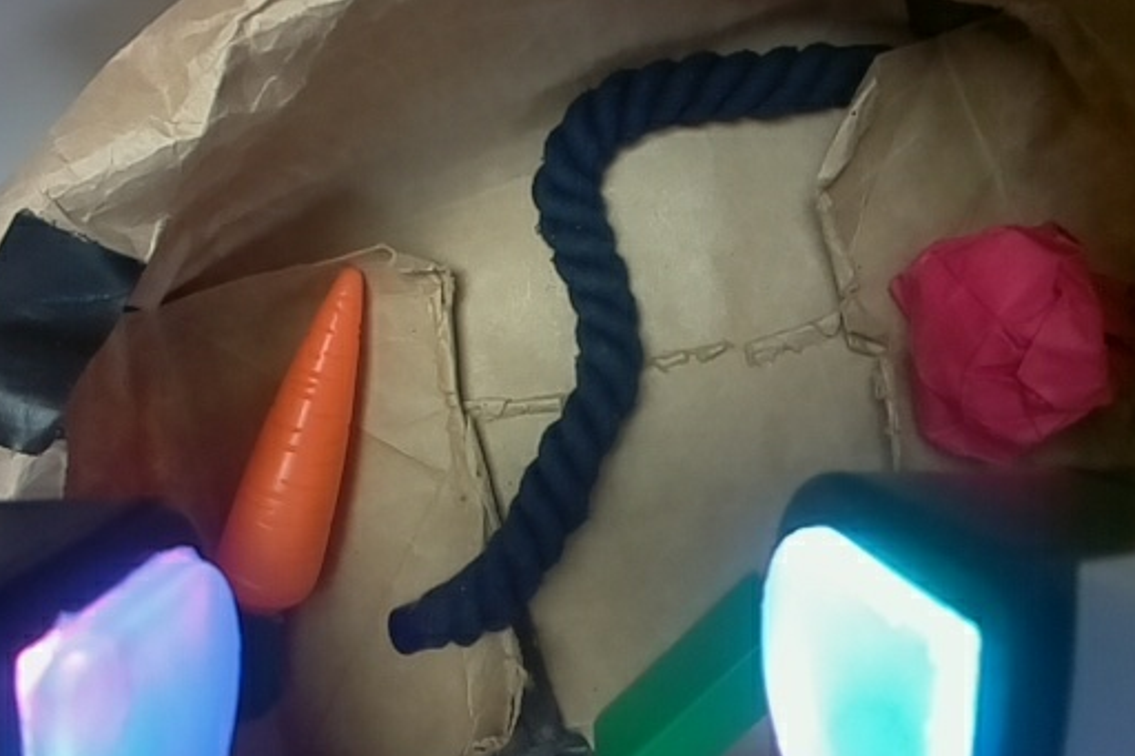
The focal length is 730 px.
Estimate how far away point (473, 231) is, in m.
0.211
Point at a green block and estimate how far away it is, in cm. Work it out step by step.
Pixel: (681, 721)
Edge pixels: (657, 662), (734, 744)
Size in pixels = sqrt((734 - 657)^2 + (744 - 662)^2) = 112 px
Real size ≈ 2.8 cm
Distance = focal length * real size / size in pixels = 730 * 2.8 / 112 = 18.2 cm
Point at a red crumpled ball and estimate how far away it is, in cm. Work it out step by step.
Pixel: (1007, 344)
Edge pixels: (1004, 227), (1046, 441)
Size in pixels = sqrt((1046 - 1004)^2 + (441 - 227)^2) = 218 px
Real size ≈ 4.5 cm
Distance = focal length * real size / size in pixels = 730 * 4.5 / 218 = 15.1 cm
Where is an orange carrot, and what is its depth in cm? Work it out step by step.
Pixel: (298, 446)
Edge pixels: (252, 611), (364, 277)
Size in pixels = sqrt((364 - 252)^2 + (611 - 277)^2) = 352 px
Real size ≈ 9.9 cm
Distance = focal length * real size / size in pixels = 730 * 9.9 / 352 = 20.5 cm
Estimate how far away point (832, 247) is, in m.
0.186
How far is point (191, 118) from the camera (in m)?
0.120
